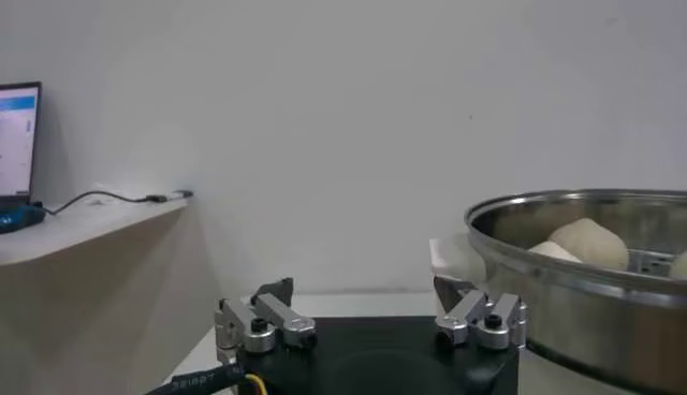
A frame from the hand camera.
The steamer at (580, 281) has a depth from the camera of 214 millimeters.
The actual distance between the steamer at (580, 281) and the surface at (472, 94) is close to 463 millimeters.
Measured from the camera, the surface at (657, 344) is 194 millimeters away.
